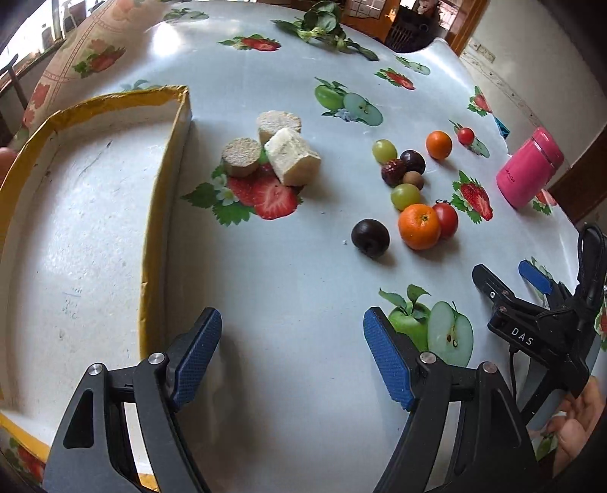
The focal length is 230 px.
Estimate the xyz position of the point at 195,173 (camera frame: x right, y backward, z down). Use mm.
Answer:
(-76, -167, -59)

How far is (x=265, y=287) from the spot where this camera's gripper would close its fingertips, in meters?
0.021

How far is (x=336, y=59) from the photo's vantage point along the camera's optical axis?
28.3 cm

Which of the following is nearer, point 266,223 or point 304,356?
point 304,356

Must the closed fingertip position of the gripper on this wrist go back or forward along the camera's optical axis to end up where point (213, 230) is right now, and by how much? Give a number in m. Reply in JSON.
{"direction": "forward", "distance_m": 0.019}

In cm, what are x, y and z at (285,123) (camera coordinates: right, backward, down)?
(-0.5, -17.1, -10.2)

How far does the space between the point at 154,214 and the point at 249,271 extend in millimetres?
67

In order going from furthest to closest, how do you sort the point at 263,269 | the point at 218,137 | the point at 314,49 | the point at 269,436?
the point at 314,49 > the point at 218,137 > the point at 263,269 > the point at 269,436

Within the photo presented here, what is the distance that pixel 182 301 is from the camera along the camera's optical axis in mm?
126

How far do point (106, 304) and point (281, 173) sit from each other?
0.147 meters

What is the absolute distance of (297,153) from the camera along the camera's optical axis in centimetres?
15.2

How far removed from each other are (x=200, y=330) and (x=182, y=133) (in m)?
0.153

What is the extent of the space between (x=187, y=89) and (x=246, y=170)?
0.104 metres

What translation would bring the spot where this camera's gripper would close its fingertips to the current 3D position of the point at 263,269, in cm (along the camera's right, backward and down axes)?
(-1.7, -1.4, -2.2)

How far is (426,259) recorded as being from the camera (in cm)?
16.6

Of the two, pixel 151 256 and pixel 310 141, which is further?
pixel 310 141

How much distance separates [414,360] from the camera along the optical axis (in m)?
0.071

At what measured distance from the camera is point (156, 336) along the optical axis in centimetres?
9.6

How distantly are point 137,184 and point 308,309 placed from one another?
159mm

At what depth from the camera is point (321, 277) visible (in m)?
0.148

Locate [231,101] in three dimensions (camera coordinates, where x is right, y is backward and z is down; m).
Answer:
(-0.064, -0.205, -0.155)

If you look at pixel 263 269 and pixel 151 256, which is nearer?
pixel 151 256

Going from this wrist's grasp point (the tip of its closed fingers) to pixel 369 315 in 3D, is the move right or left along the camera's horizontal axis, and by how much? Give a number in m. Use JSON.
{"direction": "right", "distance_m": 0.040}

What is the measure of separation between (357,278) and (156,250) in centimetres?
12.5

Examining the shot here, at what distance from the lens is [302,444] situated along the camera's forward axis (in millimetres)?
98

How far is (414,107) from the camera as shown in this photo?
0.917 ft

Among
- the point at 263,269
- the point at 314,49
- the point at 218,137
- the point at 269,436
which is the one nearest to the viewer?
the point at 269,436
